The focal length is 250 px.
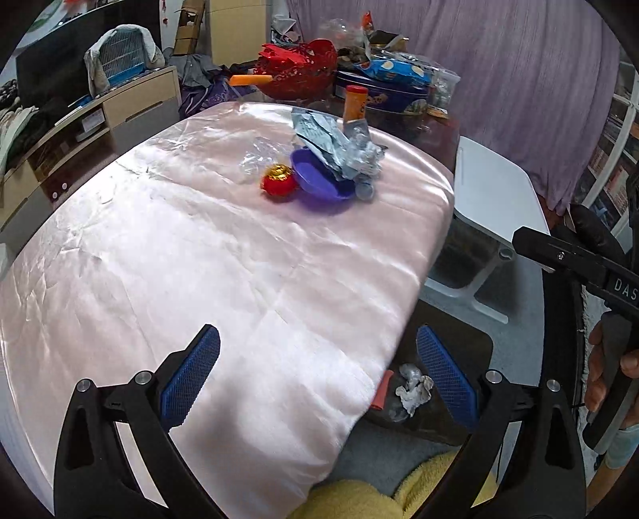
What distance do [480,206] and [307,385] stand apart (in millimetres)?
554

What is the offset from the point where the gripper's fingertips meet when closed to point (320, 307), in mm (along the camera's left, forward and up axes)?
(0, 46, -1)

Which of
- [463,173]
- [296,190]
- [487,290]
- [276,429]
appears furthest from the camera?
[487,290]

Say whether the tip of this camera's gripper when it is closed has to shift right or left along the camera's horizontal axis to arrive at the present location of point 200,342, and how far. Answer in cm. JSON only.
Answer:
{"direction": "left", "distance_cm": 5.1}

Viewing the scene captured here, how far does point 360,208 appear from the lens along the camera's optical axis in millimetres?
246

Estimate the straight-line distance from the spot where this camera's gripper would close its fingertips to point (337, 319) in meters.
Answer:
0.043

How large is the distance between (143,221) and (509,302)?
0.920m

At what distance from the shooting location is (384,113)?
1.589 ft

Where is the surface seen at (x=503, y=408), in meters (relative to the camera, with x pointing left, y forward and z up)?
(-0.055, 0.047, -0.045)

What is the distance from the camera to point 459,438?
0.224 m

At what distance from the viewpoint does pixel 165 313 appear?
0.162 m

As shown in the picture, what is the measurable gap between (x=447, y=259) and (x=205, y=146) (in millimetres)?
715

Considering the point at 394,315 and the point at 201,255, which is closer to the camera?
the point at 394,315

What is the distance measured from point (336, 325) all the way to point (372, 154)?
5.96 inches

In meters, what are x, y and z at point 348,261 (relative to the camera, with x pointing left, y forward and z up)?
(-0.024, 0.204, -0.004)

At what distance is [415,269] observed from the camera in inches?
8.01

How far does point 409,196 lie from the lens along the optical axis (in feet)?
0.872

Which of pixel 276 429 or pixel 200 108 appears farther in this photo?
pixel 200 108

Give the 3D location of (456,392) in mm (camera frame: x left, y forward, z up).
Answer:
(-48, 67, -48)

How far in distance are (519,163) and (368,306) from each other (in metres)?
1.769

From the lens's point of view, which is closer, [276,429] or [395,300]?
[276,429]

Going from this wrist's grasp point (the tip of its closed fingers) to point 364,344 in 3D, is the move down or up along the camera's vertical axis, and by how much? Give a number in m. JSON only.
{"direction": "down", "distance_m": 0.025}

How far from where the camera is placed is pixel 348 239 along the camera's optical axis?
219 mm

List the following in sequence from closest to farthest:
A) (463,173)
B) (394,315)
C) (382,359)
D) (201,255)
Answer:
(382,359)
(394,315)
(201,255)
(463,173)

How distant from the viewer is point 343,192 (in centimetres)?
24.8

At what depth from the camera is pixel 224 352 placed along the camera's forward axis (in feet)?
0.492
